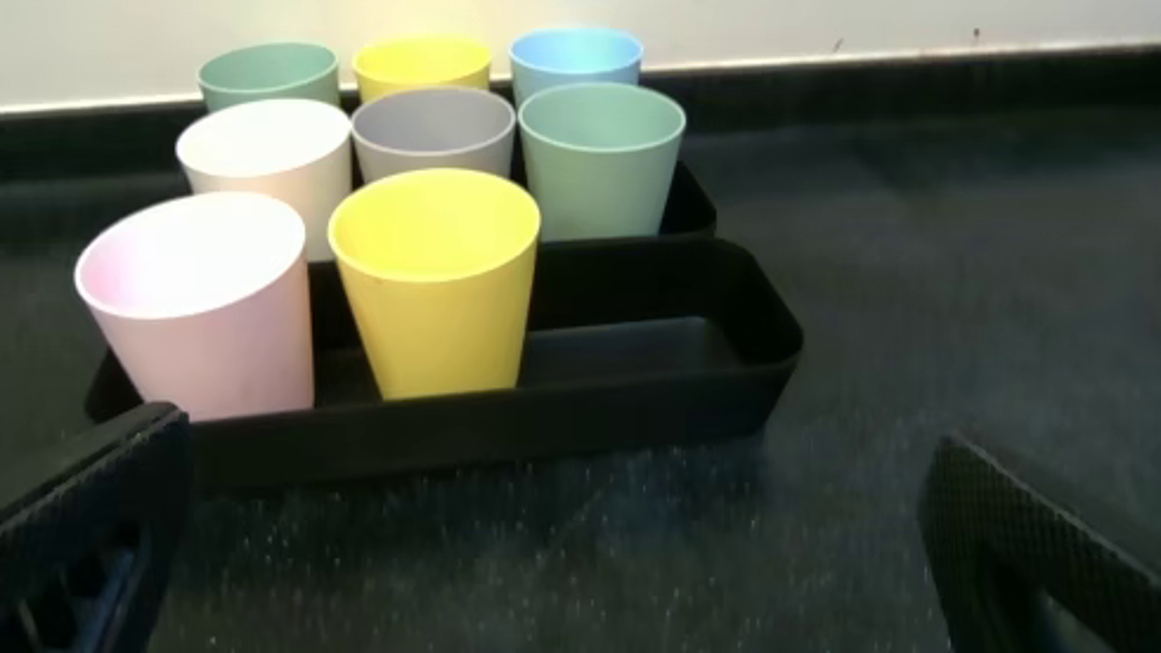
To correct an aim that landed on the pink cup near x=190, y=275 when the yellow cup near x=436, y=228 was the target, which way in the image should it move, left or right?
=> Right.
Asked which side of the yellow cup near x=436, y=228 the pink cup near x=190, y=275 is on, which answer would be a lie, right or left?
=> Right.
Taking image rows numbered from the top, is the row of the mint cup near x=599, y=128 minus the row of the pink cup near x=190, y=275 positive or negative?
=> Negative.
